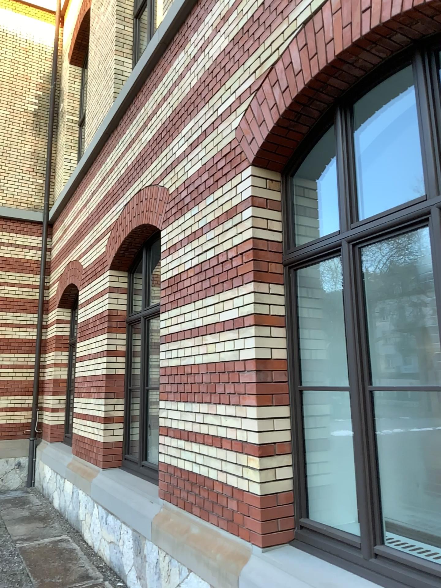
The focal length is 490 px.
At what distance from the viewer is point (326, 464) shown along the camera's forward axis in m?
3.16

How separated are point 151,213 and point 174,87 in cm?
121

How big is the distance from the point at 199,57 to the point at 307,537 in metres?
3.64

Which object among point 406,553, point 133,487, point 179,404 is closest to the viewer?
point 406,553

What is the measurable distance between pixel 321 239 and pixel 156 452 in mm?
2497

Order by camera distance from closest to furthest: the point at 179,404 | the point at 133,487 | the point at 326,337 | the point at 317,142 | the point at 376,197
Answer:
the point at 317,142 < the point at 326,337 < the point at 376,197 < the point at 179,404 < the point at 133,487

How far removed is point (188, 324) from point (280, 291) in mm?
1046

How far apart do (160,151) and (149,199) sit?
51 centimetres

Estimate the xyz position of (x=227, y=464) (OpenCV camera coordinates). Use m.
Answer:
(0.05, 1.14, 3.16)

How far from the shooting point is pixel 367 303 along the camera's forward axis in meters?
2.60

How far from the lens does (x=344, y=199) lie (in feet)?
10.6

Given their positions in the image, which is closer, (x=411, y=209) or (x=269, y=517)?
(x=411, y=209)

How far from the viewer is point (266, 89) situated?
3094 millimetres

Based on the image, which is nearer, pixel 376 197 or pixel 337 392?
pixel 337 392

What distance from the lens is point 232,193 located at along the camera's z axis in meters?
3.37

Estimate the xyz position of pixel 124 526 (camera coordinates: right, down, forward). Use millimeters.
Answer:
(-887, 2214, 4520)

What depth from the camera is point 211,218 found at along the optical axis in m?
3.62

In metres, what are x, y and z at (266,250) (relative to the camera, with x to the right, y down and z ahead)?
(0.30, -0.24, 3.09)

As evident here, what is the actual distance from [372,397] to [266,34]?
2.35 metres

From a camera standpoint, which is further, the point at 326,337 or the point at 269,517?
the point at 326,337

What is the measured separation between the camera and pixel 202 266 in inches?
145

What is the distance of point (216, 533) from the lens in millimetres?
3150

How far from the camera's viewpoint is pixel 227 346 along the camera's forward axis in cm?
326
